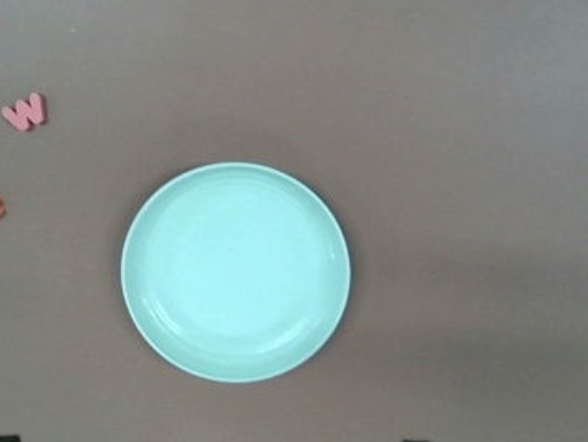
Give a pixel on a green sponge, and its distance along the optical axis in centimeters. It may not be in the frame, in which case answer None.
None

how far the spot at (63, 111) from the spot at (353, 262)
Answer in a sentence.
The distance from the spot at (63, 111) to the spot at (353, 262) is 28.5 cm.

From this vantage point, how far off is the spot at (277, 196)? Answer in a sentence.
The range from the camera to the spot at (277, 196) is 55.5 cm.

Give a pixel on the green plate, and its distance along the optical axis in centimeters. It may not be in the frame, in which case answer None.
(236, 272), 57.1 cm

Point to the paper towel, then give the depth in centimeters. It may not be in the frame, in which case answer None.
None

